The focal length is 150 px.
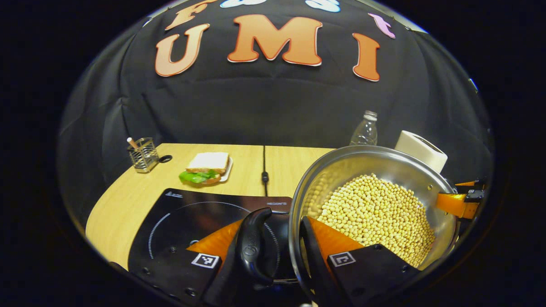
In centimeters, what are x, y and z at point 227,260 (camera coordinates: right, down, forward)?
(-2.6, 7.0, 5.9)

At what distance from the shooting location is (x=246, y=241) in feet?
0.263

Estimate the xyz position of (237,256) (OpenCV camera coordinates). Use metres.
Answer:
(-0.022, 0.072, 0.066)

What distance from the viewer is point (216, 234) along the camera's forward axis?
0.304 ft

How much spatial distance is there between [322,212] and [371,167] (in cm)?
11.6

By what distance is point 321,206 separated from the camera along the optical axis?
16.4 cm

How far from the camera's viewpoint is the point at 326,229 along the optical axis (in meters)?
0.098

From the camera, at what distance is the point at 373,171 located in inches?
7.65

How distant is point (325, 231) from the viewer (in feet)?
0.312

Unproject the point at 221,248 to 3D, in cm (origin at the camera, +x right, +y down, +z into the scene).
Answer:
(-3.5, 7.3, 7.4)

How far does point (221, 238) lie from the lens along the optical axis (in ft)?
0.286

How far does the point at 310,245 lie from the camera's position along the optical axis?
7.8 cm

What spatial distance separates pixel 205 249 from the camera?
6.9 centimetres
